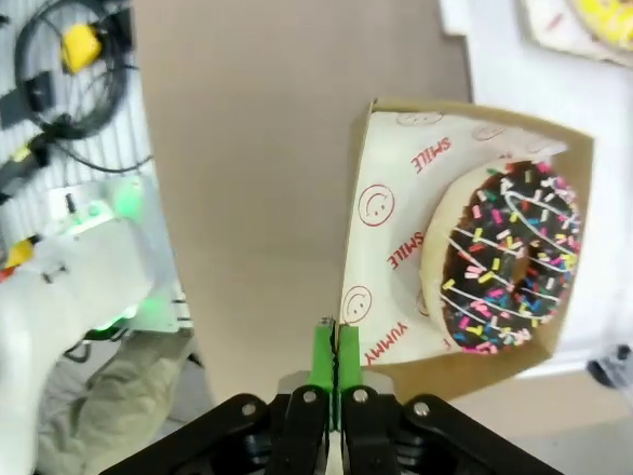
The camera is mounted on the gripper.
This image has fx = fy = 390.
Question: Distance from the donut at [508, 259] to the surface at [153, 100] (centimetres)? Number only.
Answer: 30.1

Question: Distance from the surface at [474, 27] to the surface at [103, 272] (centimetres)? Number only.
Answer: 47.3

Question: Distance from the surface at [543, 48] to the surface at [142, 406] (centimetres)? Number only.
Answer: 113.0

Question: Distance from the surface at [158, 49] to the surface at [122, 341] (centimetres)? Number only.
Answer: 106.1

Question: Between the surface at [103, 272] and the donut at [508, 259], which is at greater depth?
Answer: surface at [103, 272]

